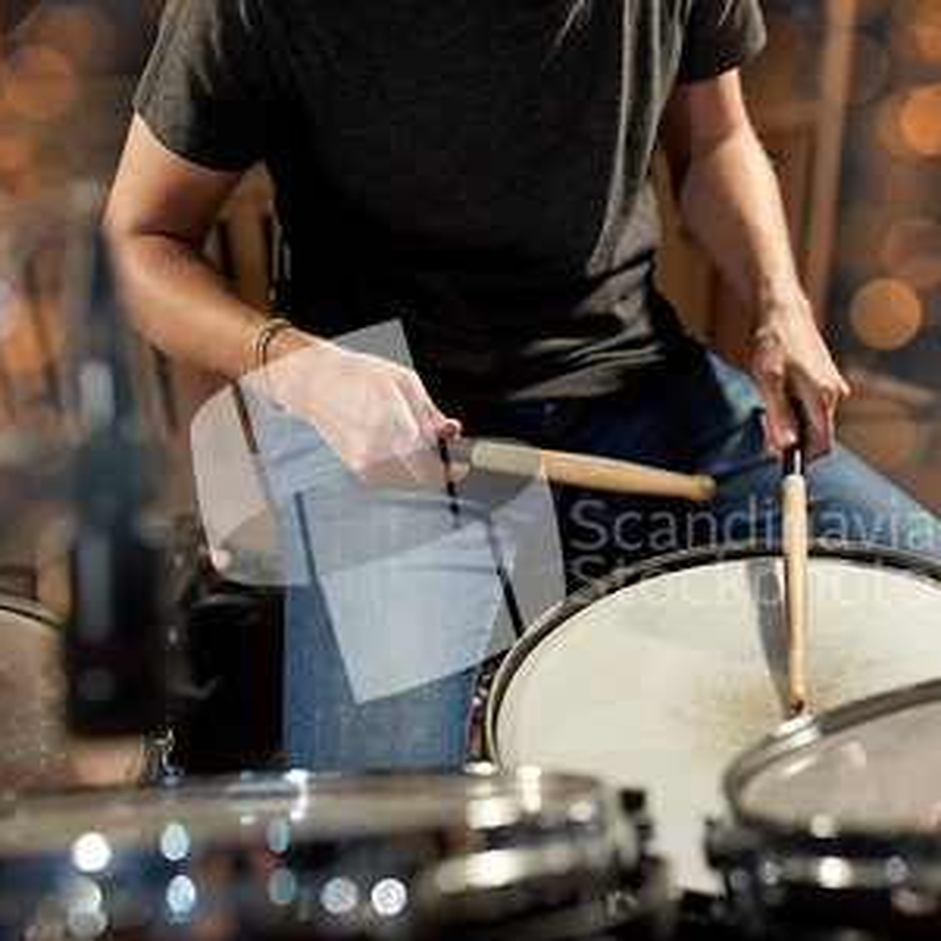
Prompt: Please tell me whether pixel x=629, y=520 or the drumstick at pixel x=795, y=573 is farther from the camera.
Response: pixel x=629, y=520

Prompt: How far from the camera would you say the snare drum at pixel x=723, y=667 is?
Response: Estimated at 699 millimetres.

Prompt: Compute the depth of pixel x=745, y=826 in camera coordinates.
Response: Its depth is about 450 millimetres.

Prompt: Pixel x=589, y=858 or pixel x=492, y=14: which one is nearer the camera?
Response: pixel x=589, y=858

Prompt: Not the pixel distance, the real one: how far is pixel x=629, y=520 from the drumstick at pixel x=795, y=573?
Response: Close to 214 millimetres.

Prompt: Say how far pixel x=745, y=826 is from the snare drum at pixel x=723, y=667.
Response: Roughly 253 millimetres.

